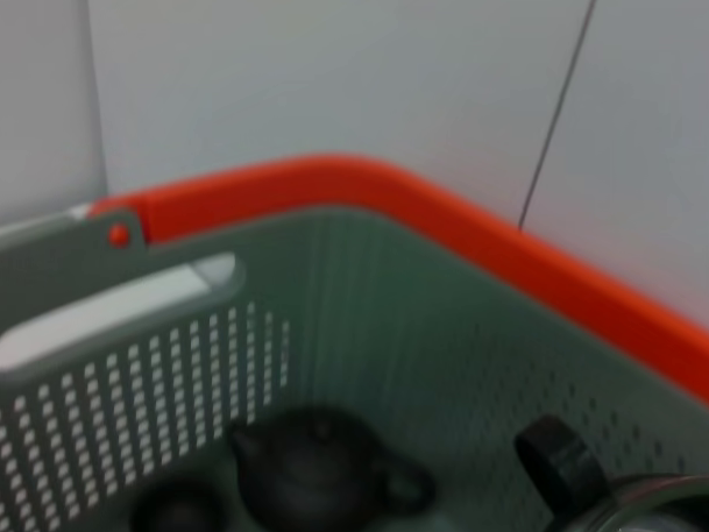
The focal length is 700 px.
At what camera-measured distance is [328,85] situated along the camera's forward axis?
14.94 inches

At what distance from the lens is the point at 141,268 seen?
0.989 ft

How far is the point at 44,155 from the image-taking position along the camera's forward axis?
23.37 inches

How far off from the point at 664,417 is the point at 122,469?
0.832ft

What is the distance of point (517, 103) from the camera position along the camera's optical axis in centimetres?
29.8

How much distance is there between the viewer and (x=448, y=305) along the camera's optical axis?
0.334m

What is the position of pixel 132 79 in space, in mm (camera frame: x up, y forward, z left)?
(140, 538, 167)

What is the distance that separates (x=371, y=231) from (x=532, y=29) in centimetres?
11.7

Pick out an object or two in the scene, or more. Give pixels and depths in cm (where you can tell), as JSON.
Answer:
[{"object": "glass cup", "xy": [640, 513]}, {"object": "black teapot", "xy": [317, 470], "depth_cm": 36.6}]

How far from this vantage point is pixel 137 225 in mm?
294

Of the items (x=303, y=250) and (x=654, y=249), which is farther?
(x=303, y=250)

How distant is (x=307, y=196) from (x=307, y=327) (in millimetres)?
83

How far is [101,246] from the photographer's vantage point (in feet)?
0.936

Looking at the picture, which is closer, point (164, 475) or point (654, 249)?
point (654, 249)

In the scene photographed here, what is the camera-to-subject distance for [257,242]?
335mm

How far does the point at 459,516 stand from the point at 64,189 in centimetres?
43.3

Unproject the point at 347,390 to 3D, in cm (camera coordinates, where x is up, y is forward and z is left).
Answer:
(-7.3, 41.4, 0.4)

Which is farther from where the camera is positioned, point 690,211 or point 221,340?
point 221,340
